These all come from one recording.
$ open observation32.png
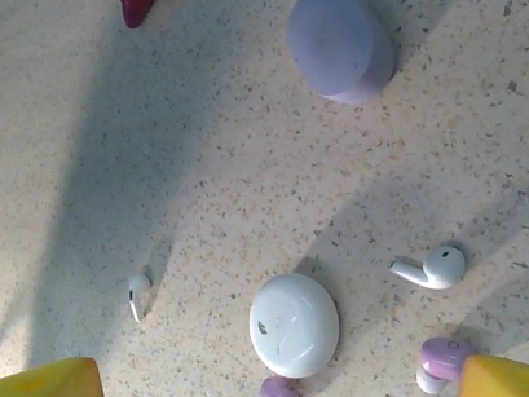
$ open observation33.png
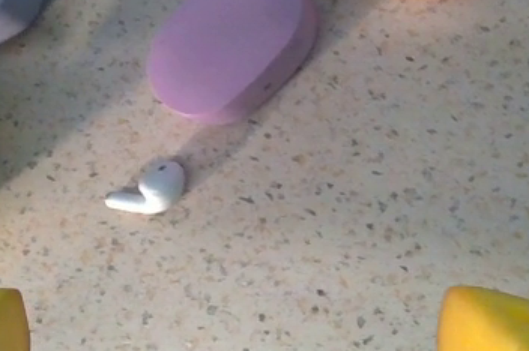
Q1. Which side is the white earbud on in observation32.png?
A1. right

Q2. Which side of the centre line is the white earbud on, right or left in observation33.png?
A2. left

